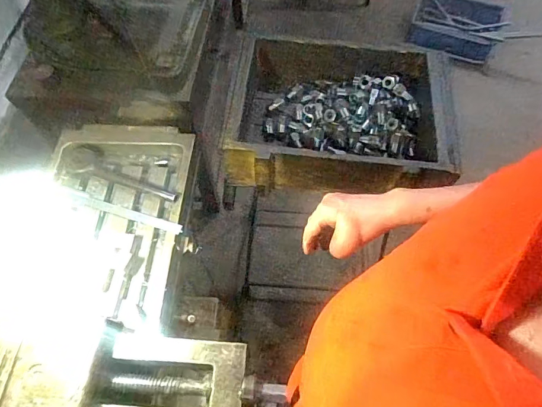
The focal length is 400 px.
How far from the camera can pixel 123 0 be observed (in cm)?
111.7

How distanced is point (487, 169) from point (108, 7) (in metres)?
1.00

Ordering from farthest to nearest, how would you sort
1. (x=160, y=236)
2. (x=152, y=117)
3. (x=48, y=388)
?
(x=152, y=117), (x=160, y=236), (x=48, y=388)

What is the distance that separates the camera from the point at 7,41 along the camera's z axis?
1.77 meters

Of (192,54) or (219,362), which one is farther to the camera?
(192,54)

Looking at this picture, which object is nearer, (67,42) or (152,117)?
(152,117)

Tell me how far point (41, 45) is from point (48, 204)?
0.65 m

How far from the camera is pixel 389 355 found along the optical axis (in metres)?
0.27

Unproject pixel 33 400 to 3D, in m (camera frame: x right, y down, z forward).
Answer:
(-0.231, 0.192, 0.393)

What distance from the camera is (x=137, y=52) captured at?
1036mm

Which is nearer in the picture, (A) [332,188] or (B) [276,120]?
(A) [332,188]

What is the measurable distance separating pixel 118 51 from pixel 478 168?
897 mm

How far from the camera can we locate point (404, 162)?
27.16 inches

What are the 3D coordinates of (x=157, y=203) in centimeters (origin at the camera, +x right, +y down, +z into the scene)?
(-18.1, 0.0, 64.4)

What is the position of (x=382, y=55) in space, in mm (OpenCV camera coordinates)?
(237, -313, 853)

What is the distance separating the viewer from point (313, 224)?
50.1 centimetres

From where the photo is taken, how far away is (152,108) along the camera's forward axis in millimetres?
785

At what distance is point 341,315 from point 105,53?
3.210 ft

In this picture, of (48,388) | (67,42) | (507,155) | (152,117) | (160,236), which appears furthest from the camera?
(67,42)

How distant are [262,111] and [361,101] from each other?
8.47 inches

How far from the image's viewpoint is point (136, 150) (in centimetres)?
71.0

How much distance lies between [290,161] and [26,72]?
2.569 ft

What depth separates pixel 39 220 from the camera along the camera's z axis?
2.130ft
